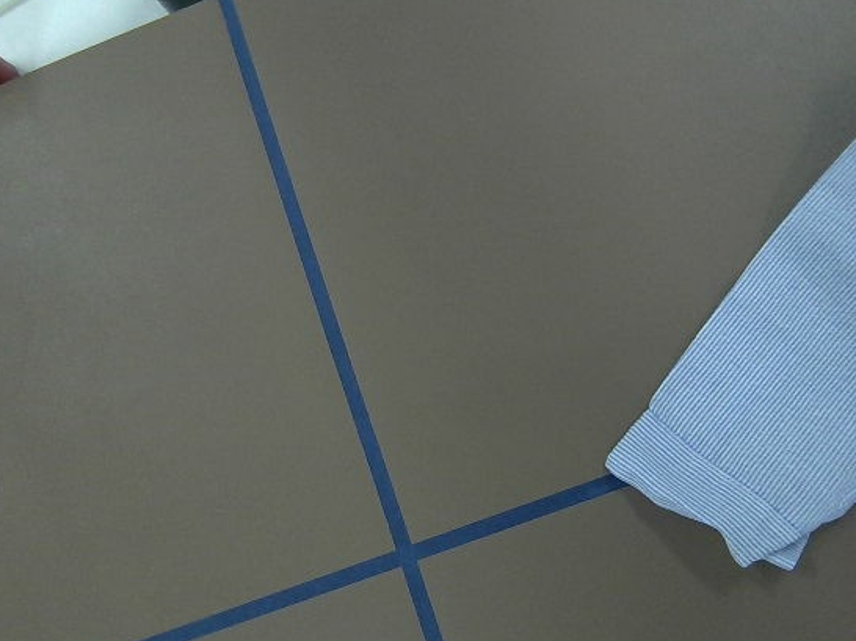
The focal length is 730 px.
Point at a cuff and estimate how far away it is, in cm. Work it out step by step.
Position in the image: (651, 459)
Edge pixels: (626, 438), (791, 567)
Span in the image = √((791 − 626)² + (567 − 438)²) = 209 px
Real span ≈ 11.3 cm
Depth = focal length × real span / span in the image = 730 × 11.3 / 209 = 39.5 cm
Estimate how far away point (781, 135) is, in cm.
44.8
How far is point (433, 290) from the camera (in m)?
0.458
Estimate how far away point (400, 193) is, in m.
0.470
